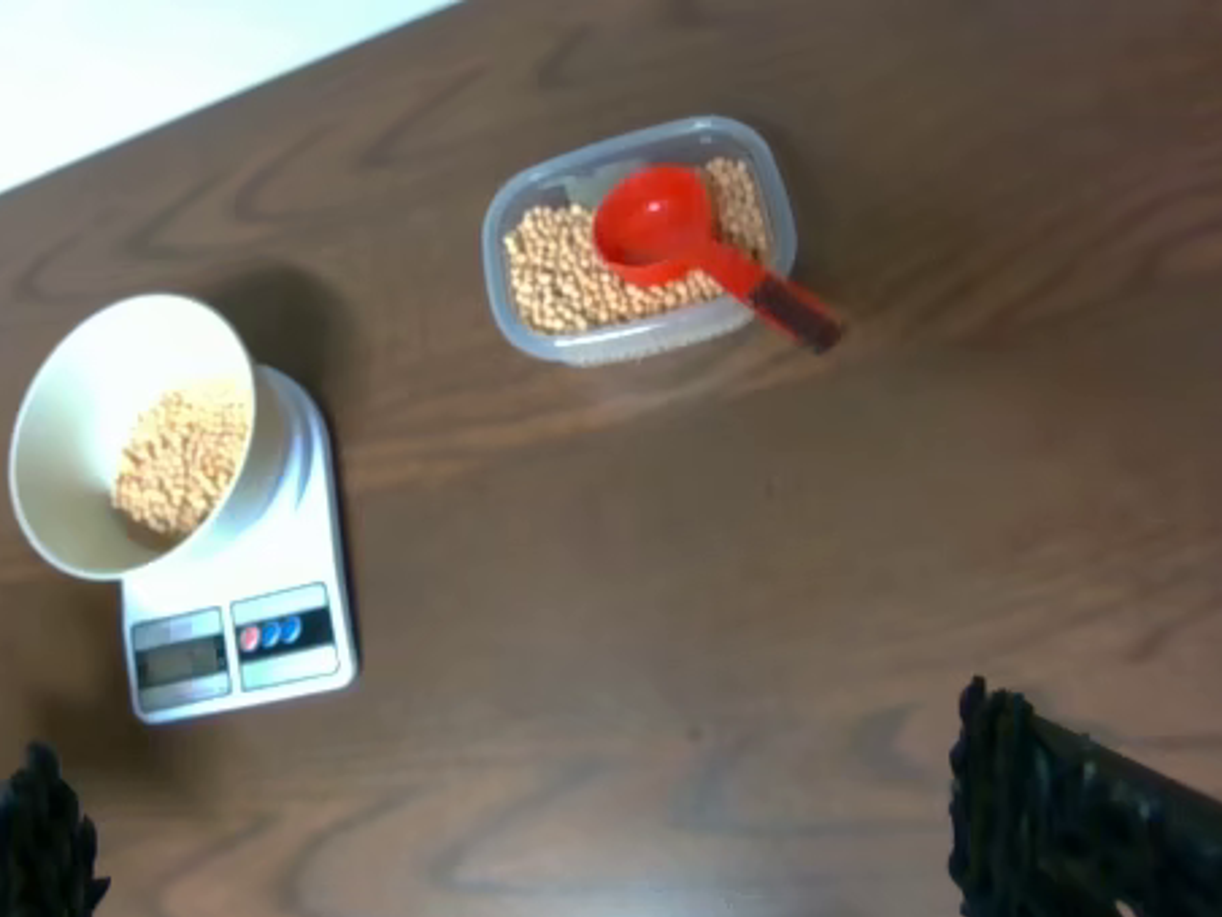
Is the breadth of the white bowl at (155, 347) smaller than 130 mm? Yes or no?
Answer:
no
